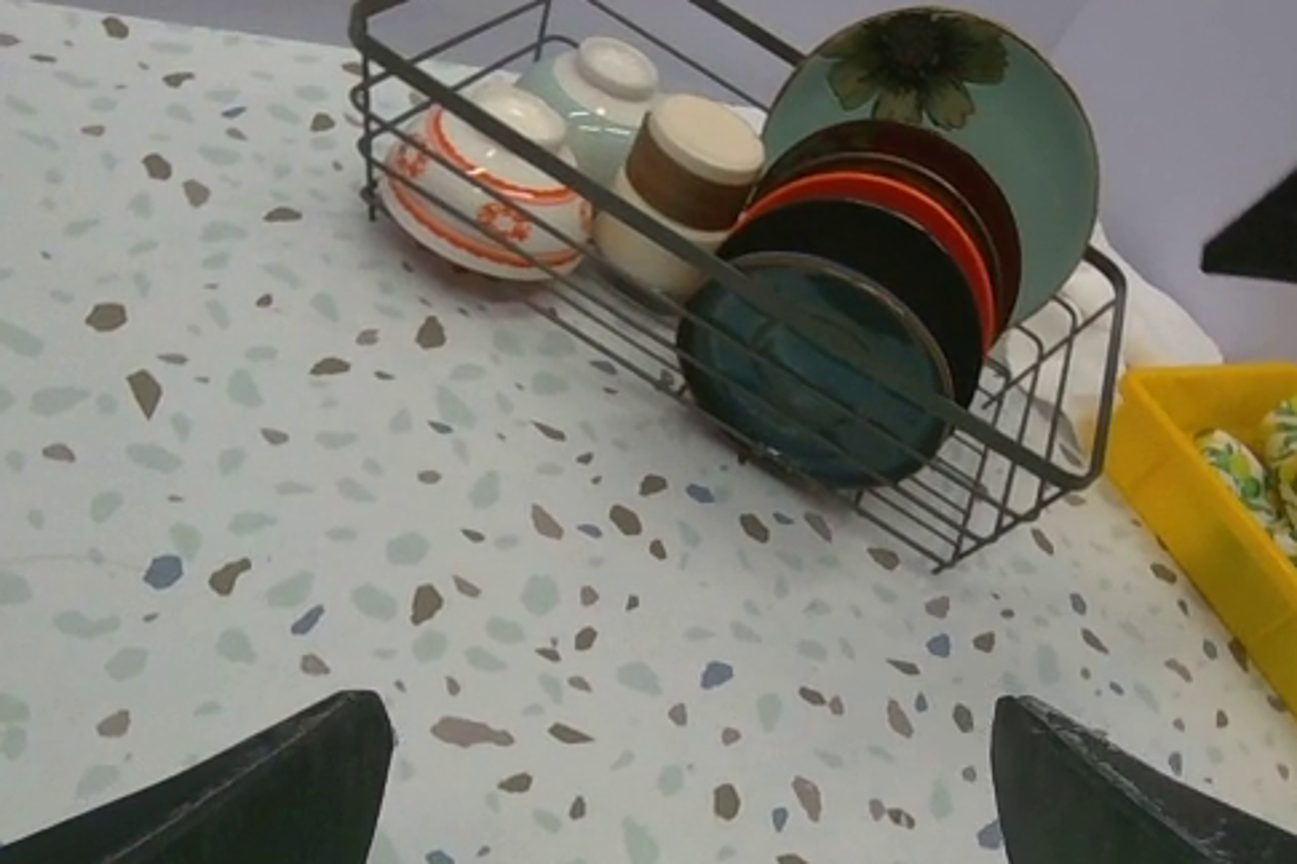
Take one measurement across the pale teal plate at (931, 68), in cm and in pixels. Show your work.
True size ~ 18.2 cm
Edges: (821, 49), (1091, 227)
Size in the image = sqrt((1091 - 821)**2 + (227 - 49)**2) = 323 px
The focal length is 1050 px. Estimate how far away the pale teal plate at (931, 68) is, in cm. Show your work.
Depth = focal length * true size / size in the image = 1050 * 18.2 / 323 = 59.2 cm
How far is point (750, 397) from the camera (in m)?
0.517
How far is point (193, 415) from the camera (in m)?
0.432
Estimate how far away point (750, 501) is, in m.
0.544
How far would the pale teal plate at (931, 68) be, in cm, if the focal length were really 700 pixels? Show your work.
Depth = focal length * true size / size in the image = 700 * 18.2 / 323 = 39.4 cm
